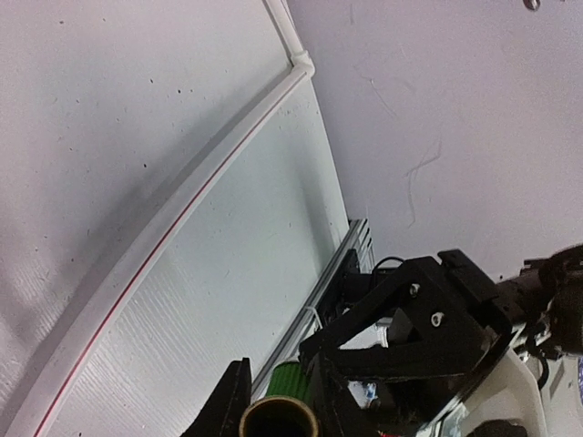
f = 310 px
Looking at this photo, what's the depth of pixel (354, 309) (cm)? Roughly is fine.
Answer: 14cm
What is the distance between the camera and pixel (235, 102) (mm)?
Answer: 375mm
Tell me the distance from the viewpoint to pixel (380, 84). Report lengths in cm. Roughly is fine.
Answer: 55cm
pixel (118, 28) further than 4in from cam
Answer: yep
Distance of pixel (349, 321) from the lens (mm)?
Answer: 136mm
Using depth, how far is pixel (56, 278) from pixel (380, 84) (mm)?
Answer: 595mm
